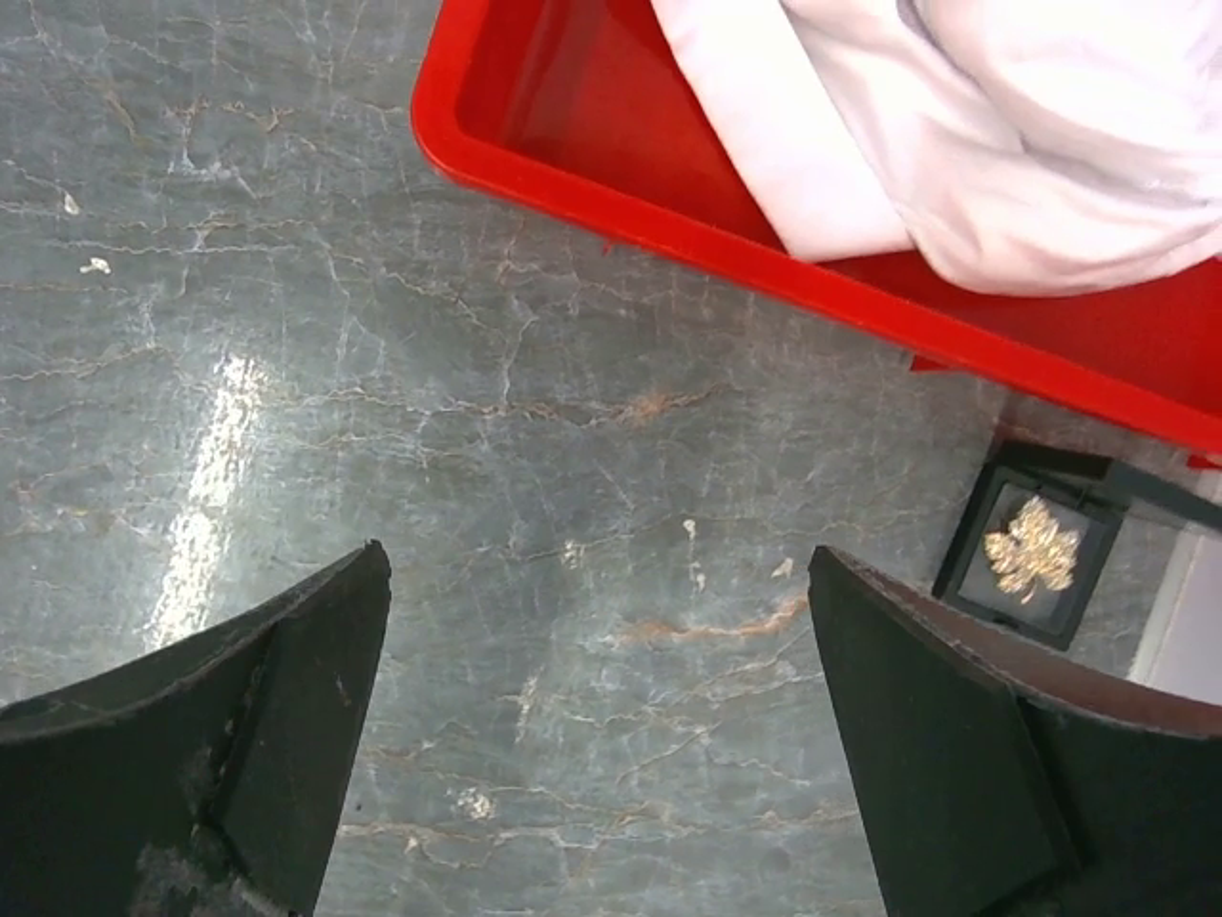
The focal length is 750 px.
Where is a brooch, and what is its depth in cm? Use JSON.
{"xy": [1032, 549], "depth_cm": 33.7}
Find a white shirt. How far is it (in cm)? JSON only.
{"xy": [993, 134], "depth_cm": 29.0}
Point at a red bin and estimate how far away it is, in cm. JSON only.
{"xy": [631, 201], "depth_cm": 24.2}
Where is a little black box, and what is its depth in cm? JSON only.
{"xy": [969, 549], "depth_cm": 33.9}
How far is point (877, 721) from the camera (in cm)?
11.2
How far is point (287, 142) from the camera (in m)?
0.303
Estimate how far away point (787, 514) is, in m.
0.337
